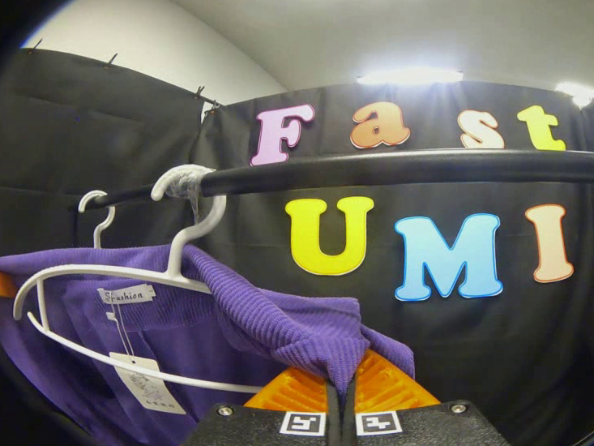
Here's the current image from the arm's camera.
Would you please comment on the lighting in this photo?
The scene is lit by bright ceiling lights that look overexposed at the top right.
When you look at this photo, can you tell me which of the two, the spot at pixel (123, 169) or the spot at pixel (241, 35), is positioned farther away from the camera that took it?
The spot at pixel (241, 35).
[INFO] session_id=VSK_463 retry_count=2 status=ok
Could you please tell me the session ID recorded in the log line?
VSK_463
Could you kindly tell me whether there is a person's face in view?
No, there is no face in view.
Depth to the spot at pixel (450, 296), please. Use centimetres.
66.9 centimetres.
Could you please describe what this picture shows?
A gripper with orange fingers is holding a purple ribbed garment near a white hanger and a black rail, with colourful letters reading "Fast UMI" on a black curtain behind.
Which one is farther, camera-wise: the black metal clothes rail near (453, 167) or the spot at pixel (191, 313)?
The spot at pixel (191, 313).
